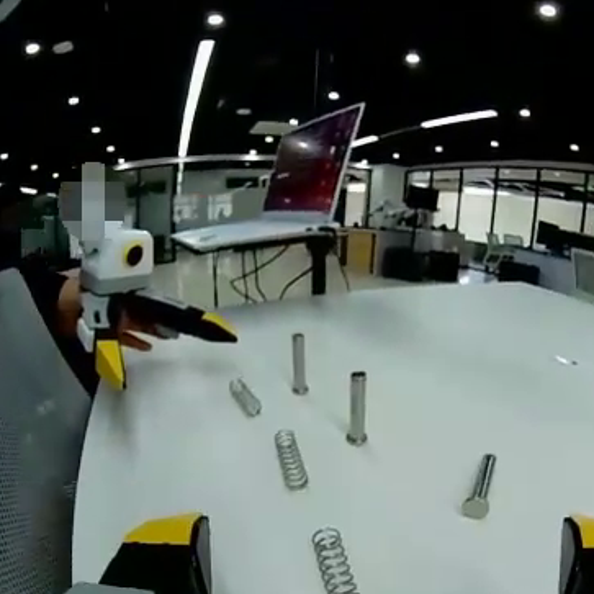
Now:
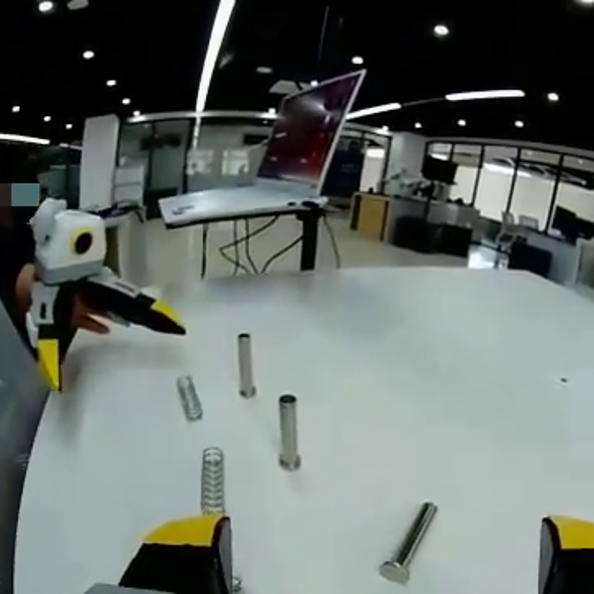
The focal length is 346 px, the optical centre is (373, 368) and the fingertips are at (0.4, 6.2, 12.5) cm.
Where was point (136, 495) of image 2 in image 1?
[210, 481]
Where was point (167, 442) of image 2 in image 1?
[229, 437]
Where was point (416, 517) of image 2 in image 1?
[481, 465]
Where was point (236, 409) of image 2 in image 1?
[293, 404]
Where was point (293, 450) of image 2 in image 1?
[361, 426]
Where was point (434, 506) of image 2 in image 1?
[494, 457]
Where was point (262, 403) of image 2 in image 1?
[316, 398]
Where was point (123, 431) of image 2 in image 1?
[184, 430]
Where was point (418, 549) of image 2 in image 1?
[488, 490]
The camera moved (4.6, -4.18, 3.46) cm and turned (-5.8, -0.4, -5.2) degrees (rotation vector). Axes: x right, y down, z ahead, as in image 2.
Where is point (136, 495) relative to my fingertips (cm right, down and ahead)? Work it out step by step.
Match in image 1: (210, 481)
Lens distortion: too large to triangulate
Depth by eye ≈ 18.5 cm
Right of the camera ≈ -16.3 cm
Down from the camera ≈ 8.7 cm
Offset = (right, down, depth) - fingertips = (-16.3, 8.7, 18.5) - (0.4, 6.2, 12.5) = (-16.7, 2.5, 6.0) cm
Between the fingers? no
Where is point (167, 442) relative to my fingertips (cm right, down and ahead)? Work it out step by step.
Match in image 1: (229, 437)
Lens distortion: too large to triangulate
Depth by eye ≈ 23.4 cm
Right of the camera ≈ -16.3 cm
Down from the camera ≈ 5.9 cm
Offset = (right, down, depth) - fingertips = (-16.3, 5.9, 23.4) - (0.4, 6.2, 12.5) = (-16.7, -0.3, 10.9) cm
Between the fingers? no
